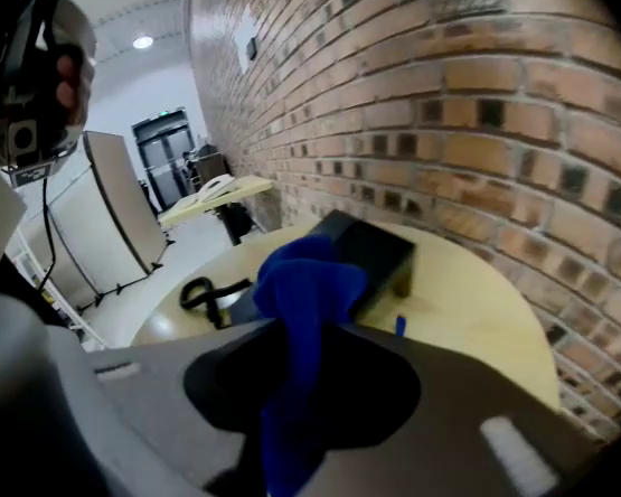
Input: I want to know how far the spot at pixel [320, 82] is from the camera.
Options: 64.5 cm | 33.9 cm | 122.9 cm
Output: 33.9 cm
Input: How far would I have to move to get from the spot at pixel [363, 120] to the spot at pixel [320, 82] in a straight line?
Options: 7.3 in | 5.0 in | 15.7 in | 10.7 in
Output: 7.3 in
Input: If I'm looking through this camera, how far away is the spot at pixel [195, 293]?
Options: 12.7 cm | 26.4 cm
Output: 26.4 cm
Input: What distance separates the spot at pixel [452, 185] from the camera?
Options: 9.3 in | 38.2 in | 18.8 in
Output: 9.3 in
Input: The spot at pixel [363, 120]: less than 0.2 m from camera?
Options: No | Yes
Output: No
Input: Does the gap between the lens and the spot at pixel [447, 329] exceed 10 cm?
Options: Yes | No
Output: Yes
